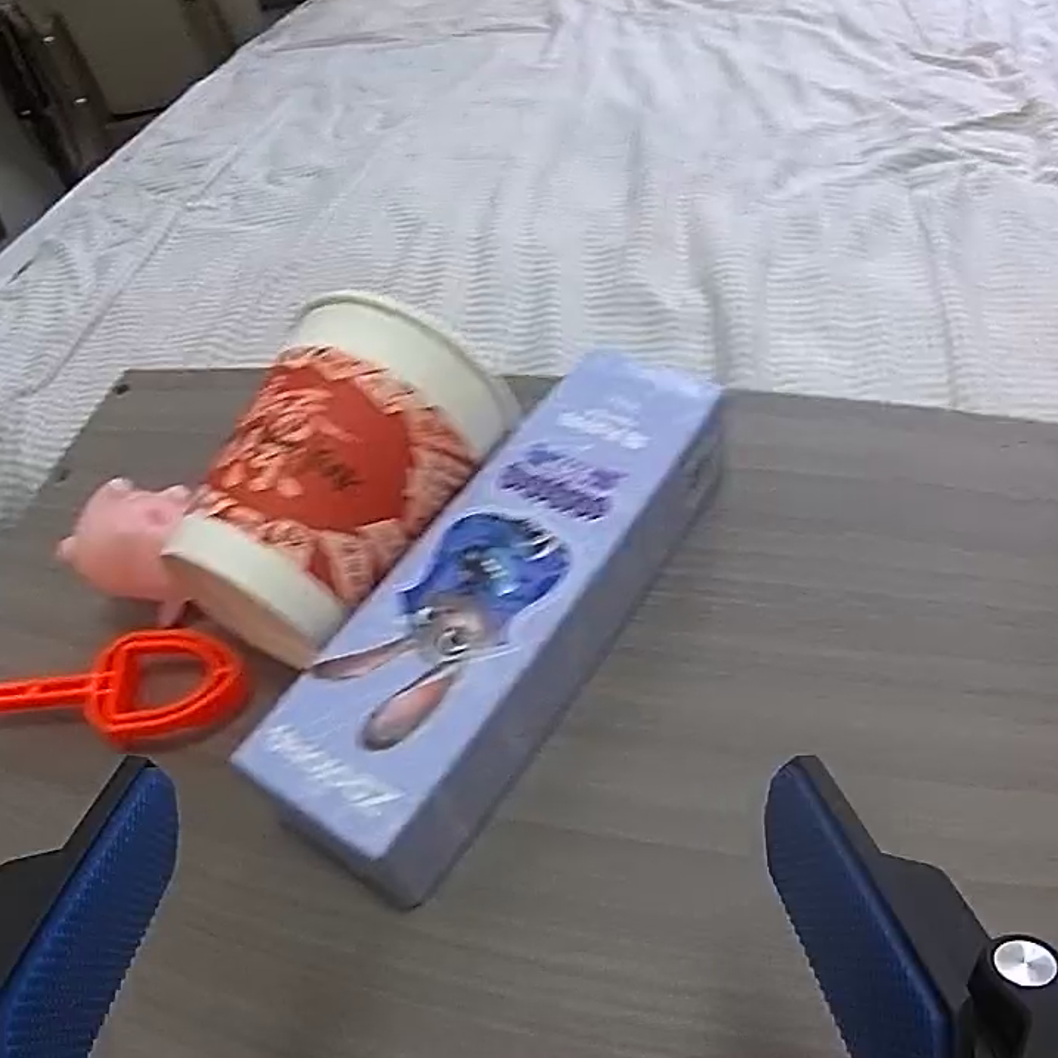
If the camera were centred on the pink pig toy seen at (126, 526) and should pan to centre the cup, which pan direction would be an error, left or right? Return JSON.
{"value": "left"}
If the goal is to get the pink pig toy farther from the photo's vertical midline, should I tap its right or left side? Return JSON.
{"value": "right"}
